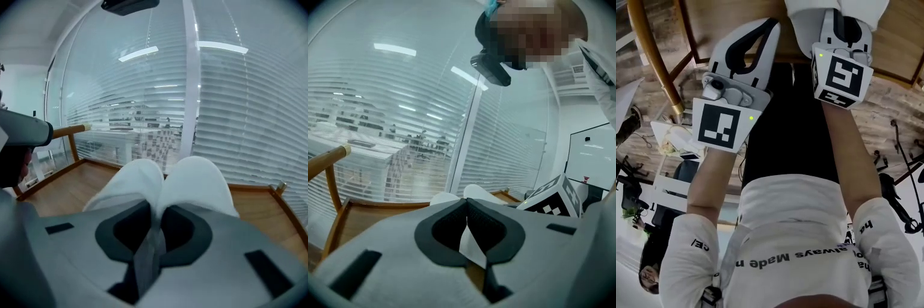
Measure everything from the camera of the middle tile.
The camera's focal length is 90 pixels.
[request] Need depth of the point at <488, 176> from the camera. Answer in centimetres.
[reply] 49.4 cm
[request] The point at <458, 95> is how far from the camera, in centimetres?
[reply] 34.7 cm
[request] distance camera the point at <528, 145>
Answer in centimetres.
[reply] 66.3 cm
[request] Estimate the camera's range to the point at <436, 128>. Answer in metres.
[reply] 0.333 m
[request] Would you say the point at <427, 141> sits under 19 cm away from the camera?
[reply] no
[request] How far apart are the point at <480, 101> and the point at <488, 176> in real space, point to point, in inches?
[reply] 15.7 in
